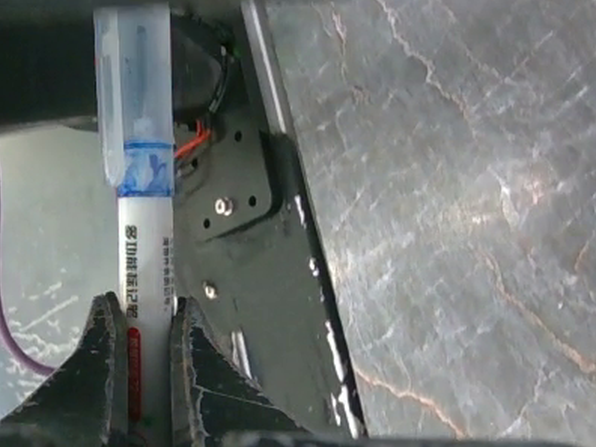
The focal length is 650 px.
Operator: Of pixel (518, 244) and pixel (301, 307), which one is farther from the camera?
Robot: Pixel (301, 307).
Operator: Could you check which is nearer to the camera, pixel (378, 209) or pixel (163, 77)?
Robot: Pixel (163, 77).
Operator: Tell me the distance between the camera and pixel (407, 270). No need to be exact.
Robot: 317 millimeters.
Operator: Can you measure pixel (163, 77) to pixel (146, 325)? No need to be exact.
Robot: 48 millimeters.
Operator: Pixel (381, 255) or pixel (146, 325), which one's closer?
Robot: Pixel (146, 325).
